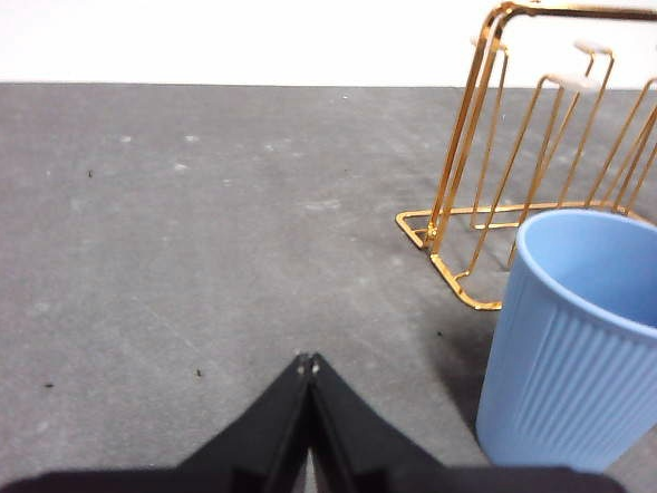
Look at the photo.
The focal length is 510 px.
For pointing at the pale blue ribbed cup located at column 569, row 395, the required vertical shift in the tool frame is down.
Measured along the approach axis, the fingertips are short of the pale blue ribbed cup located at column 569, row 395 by 4.8 cm.
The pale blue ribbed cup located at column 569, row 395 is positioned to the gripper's right.
